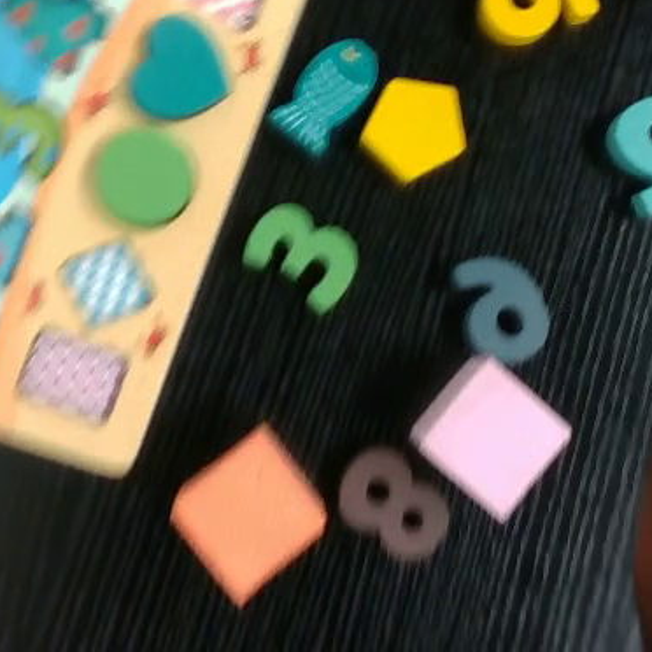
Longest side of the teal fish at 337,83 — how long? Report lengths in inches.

About 1.7 inches, I think.

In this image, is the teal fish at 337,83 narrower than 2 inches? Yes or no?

yes

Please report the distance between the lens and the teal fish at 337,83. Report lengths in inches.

Estimated at 14.5 inches.

